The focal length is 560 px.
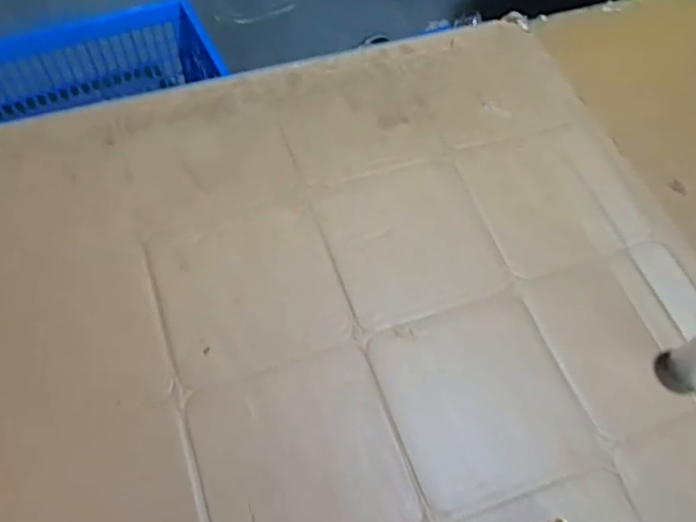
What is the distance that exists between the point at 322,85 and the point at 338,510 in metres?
0.657

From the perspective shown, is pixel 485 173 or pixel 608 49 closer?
pixel 485 173

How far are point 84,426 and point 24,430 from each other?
0.224 feet

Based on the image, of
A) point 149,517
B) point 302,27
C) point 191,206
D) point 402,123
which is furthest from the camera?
point 302,27

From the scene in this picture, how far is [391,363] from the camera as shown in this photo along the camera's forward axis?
2.403 feet

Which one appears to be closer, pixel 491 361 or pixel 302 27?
pixel 491 361

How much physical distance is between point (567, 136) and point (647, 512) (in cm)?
56.9

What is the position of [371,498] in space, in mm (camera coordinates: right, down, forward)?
(28, 277, 651)

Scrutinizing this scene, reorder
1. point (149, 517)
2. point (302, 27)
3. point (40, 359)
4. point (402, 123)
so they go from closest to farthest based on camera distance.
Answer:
1. point (149, 517)
2. point (40, 359)
3. point (402, 123)
4. point (302, 27)

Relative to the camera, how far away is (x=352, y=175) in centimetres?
85.5

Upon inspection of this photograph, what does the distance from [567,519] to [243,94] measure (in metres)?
0.764

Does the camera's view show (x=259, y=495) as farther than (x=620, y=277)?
No

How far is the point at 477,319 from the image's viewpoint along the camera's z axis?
2.445ft

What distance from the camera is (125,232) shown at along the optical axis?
0.780 m

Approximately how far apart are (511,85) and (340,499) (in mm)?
735

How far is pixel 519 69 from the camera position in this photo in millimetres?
999

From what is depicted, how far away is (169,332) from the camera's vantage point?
0.715m

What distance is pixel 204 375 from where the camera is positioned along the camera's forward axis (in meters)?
0.695

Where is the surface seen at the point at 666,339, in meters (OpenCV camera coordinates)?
(0.428, 0.105, 0.758)

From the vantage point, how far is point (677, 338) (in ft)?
2.447

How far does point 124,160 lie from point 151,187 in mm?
64

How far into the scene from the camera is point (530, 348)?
744mm

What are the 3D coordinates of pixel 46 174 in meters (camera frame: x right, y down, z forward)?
(-0.436, -0.125, 0.814)
